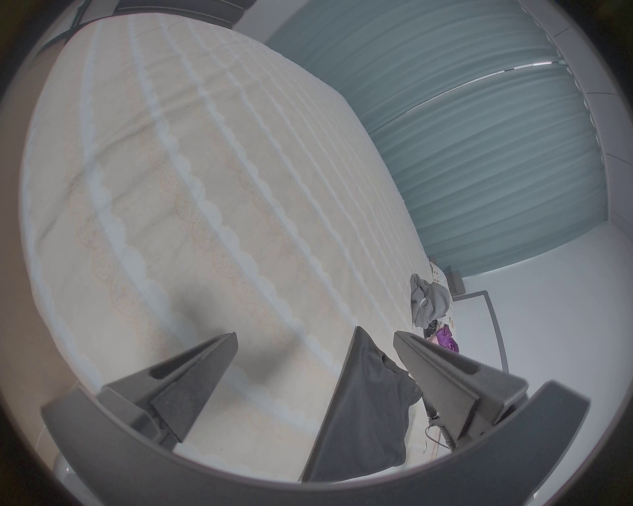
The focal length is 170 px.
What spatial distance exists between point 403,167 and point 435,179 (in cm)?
29.5

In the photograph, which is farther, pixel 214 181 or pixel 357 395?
pixel 357 395

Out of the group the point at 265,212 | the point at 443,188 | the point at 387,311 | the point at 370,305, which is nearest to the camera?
the point at 265,212

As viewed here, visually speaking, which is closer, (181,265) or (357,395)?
(181,265)

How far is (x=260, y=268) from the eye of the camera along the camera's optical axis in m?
0.16

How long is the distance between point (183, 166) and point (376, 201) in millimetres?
510

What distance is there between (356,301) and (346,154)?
41.0 centimetres

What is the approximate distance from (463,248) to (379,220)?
5.026ft

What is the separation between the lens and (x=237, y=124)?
183 mm

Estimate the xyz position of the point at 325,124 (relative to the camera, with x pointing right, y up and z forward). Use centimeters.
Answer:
(2.7, 36.2, 41.2)

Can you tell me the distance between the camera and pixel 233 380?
107 mm

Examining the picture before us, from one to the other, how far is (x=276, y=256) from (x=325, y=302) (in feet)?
0.29

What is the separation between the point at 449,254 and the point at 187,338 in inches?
77.82

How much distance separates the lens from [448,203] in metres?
1.24

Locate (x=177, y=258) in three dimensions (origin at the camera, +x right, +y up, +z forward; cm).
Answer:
(-10.3, -0.4, 10.6)

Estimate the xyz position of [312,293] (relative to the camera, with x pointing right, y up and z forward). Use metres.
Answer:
(-0.004, -0.048, 0.200)

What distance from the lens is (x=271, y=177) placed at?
20.5 cm

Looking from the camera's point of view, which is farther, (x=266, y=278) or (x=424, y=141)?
(x=424, y=141)

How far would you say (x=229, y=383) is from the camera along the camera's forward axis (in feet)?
0.34

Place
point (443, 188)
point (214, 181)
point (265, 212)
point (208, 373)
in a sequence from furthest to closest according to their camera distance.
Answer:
point (443, 188)
point (265, 212)
point (214, 181)
point (208, 373)

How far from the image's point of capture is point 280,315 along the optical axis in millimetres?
160

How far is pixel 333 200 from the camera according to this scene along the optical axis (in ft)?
0.99

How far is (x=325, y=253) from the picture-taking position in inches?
9.54
